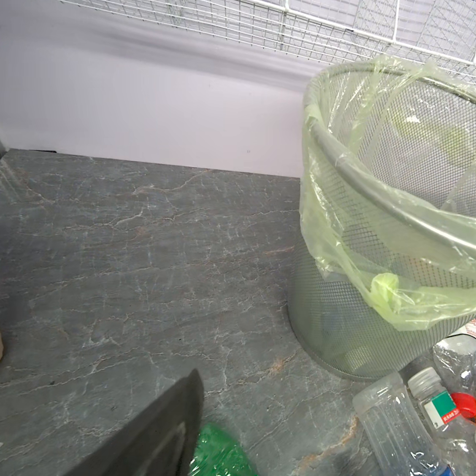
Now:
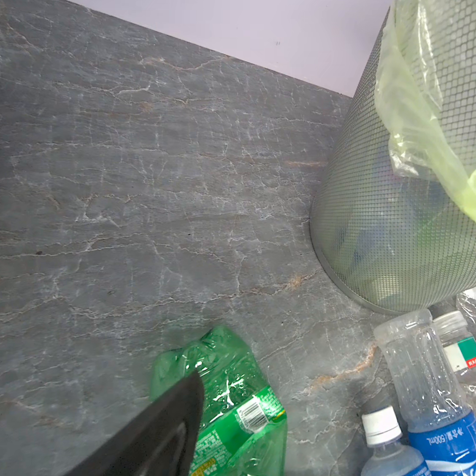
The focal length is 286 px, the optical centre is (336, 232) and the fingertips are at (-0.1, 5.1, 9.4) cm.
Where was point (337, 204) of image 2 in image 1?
[301, 294]
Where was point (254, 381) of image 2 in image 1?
[243, 473]
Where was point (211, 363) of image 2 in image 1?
[201, 461]
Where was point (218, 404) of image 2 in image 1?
out of view
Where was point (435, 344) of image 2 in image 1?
[405, 407]
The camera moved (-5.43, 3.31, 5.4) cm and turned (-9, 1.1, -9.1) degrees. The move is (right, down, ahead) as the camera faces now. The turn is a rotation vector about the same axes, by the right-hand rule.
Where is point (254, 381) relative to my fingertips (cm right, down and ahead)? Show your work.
Same point in image 1: (243, 473)
Lens distortion: small
Without the rotation = (243, 473) rotated by (9, -1.1, 9.1) degrees = (217, 391)
Disparity in x = 217 - 254 = -37 px
Pixels from centre = 217 - 336 = -119 px
Depth = (focal length * move right - pixels from centre * move ahead) / disparity = (286 * (-5.43) - (-119) * 5.4) / (-37) = (-1552.98 - (-642.6)) / (-37) = -910.38 / (-37) = 24.6 cm
Right of the camera ≈ -7.0 cm
Down from the camera ≈ 12.0 cm
From the fingertips = (right, down, depth) - fingertips = (-7.0, 12.0, 24.6) - (-0.1, 5.1, 9.4) = (-6.9, 6.9, 15.2) cm
Between the fingers? no
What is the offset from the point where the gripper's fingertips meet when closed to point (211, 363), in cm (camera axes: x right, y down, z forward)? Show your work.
Same point in image 1: (201, 461)
Lens distortion: small
Without the rotation = (201, 461) rotated by (9, -1.1, 9.1) degrees = (179, 375)
Disparity in x = 179 - 211 = -32 px
Pixels from centre = 179 - 336 = -157 px
Depth = (focal length * move right - pixels from centre * move ahead) / disparity = (286 * (-5.43) - (-157) * 5.4) / (-32) = (-1552.98 - (-847.8)) / (-32) = -705.18 / (-32) = 22.0 cm
Right of the camera ≈ -9.6 cm
Down from the camera ≈ 9.4 cm
From the fingertips = (right, down, depth) - fingertips = (-9.6, 9.4, 22.0) - (-0.1, 5.1, 9.4) = (-9.5, 4.3, 12.6) cm
Between the fingers? no
